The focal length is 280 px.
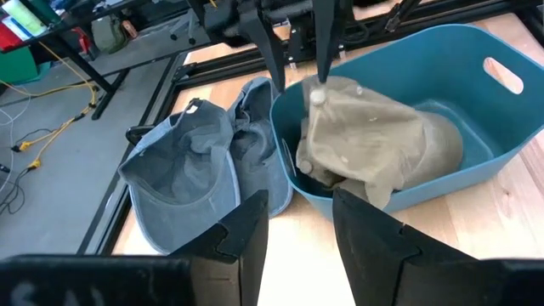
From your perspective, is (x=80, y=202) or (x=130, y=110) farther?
(x=130, y=110)

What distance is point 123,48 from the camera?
3385mm

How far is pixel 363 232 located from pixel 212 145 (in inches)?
16.96

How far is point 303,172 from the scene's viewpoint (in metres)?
0.352

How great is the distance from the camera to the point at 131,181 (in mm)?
433

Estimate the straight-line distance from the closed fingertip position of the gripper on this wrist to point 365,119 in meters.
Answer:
0.207

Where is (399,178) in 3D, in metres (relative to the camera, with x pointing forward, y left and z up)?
(0.286, -0.131, -0.024)

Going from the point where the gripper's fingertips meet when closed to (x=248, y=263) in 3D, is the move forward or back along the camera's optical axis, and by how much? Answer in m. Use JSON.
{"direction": "back", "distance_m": 0.038}

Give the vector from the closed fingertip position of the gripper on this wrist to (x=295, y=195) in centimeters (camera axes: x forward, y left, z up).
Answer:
(31.6, -2.2, -4.1)

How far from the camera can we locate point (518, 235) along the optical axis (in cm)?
29.8

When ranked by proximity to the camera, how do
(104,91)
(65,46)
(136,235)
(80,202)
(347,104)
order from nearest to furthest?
(347,104) → (136,235) → (80,202) → (65,46) → (104,91)

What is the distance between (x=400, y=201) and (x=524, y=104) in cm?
16.7

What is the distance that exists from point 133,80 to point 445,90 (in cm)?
300.3

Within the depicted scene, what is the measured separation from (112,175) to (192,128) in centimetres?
179.2

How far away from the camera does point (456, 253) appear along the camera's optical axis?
0.061 metres

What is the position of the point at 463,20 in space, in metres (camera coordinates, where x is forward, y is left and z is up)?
(0.506, -0.351, 0.251)

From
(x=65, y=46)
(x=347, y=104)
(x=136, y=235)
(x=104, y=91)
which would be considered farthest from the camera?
(x=104, y=91)

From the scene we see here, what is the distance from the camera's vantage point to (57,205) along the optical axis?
1.990m

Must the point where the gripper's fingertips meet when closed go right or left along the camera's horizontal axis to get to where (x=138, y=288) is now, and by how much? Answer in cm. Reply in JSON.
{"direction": "left", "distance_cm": 2.7}

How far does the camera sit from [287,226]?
39.8 centimetres

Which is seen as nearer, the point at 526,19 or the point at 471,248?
the point at 471,248

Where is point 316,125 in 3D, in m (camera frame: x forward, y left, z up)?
(0.280, -0.043, 0.031)

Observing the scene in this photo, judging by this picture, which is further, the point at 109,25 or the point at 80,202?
the point at 109,25

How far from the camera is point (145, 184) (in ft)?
1.471

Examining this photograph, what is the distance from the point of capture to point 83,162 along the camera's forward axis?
2.199 m

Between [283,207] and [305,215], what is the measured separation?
1.33 inches

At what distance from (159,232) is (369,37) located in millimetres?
535
